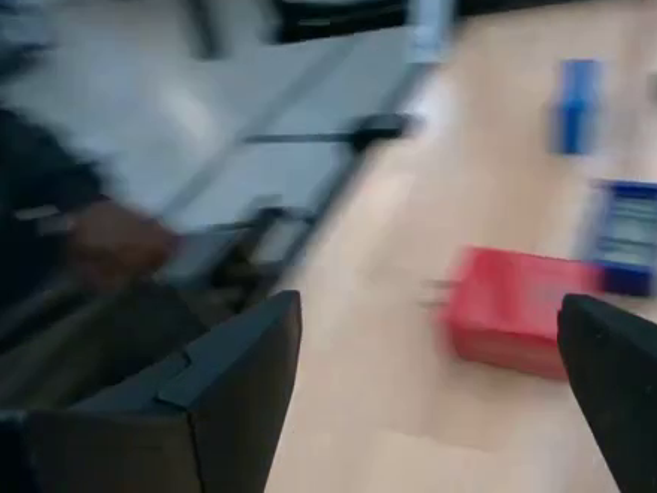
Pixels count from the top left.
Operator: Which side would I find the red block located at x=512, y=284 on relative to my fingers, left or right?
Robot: Right, that's it.
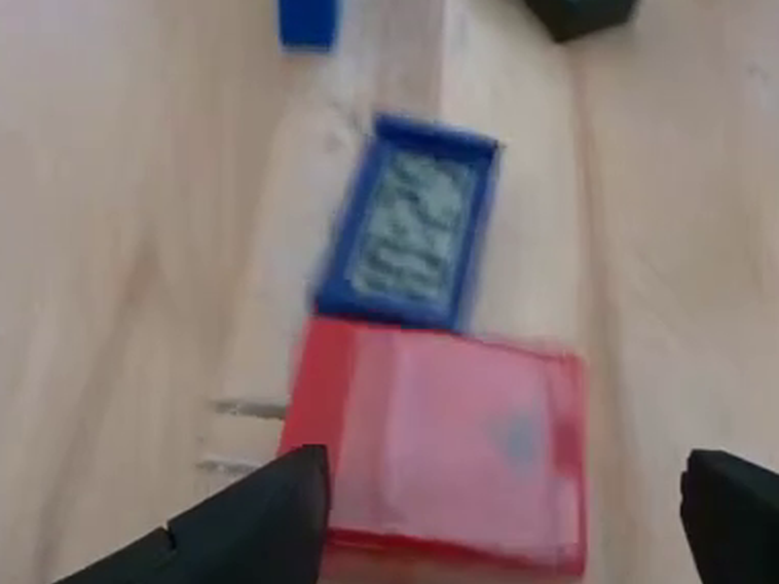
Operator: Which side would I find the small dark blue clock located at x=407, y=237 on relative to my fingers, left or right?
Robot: Left, that's it.
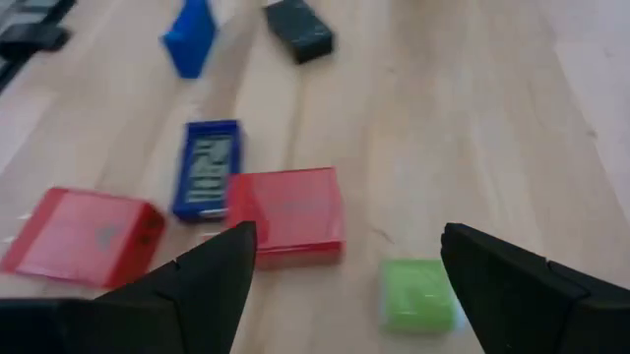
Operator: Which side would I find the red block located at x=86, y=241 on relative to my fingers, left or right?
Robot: Left, that's it.
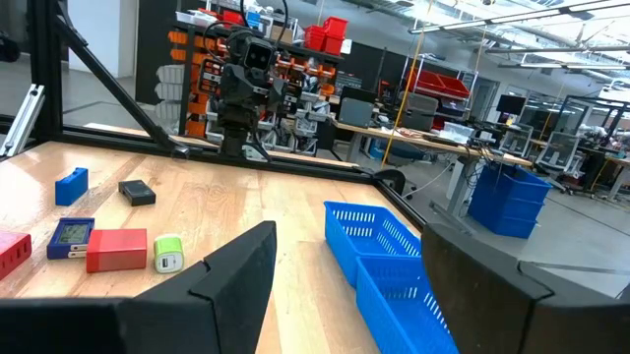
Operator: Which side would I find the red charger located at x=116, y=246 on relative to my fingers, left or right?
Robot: Left, that's it.
